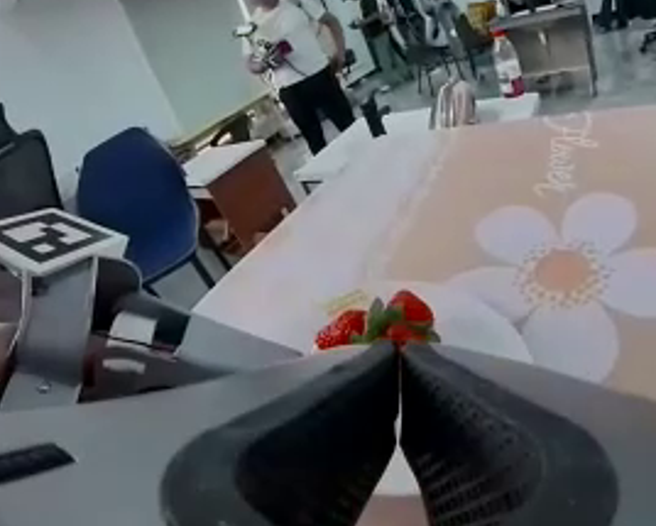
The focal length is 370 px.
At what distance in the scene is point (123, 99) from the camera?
3.493m

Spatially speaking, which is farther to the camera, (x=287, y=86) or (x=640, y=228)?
(x=287, y=86)

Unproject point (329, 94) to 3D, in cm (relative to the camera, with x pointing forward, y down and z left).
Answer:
(223.5, -108.6, 1.8)

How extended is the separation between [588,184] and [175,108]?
4.445m

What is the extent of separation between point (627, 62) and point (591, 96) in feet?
2.791

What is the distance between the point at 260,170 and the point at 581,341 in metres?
1.814

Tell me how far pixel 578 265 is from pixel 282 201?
185.4 cm

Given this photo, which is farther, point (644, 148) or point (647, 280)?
point (644, 148)

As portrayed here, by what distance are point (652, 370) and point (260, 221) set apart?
6.125 ft

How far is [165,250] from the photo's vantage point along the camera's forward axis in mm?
1323

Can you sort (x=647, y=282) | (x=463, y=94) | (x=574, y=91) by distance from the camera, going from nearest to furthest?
(x=647, y=282)
(x=463, y=94)
(x=574, y=91)

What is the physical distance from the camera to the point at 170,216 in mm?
1437

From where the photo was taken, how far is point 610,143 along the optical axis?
29.1 centimetres

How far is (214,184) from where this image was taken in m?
1.694

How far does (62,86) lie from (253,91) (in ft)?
7.365

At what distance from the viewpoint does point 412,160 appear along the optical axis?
461 mm

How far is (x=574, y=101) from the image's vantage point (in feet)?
7.331

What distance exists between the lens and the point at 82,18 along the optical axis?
2.968 metres

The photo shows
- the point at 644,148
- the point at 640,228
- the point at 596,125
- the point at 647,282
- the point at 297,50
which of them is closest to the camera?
the point at 647,282

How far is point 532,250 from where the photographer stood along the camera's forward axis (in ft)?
0.848

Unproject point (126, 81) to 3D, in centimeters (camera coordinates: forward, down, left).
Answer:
(346.1, -177.6, 222.7)

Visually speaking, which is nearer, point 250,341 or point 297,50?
point 250,341

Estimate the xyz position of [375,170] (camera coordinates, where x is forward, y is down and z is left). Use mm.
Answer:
(487, -125, -63)
